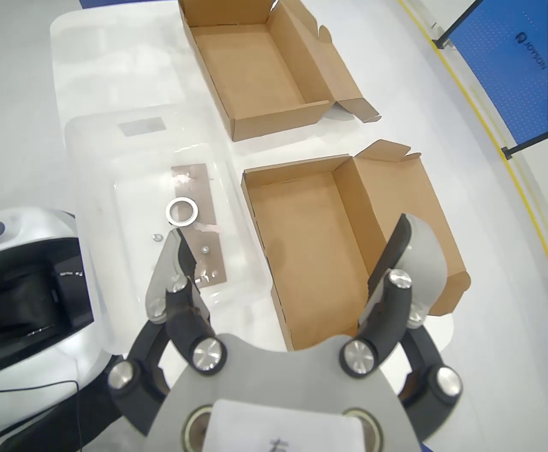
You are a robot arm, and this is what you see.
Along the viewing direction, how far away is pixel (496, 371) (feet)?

About 4.5 feet.

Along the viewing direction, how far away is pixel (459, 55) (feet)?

About 7.4 feet.

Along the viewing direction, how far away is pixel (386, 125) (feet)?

About 5.3 feet.

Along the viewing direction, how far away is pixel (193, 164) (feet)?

About 1.2 feet.

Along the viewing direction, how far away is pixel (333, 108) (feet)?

About 1.7 feet.

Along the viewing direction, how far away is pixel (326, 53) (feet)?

About 2.1 feet.

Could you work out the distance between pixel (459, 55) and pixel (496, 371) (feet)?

About 10.5 feet.

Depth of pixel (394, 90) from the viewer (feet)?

About 5.8 feet.

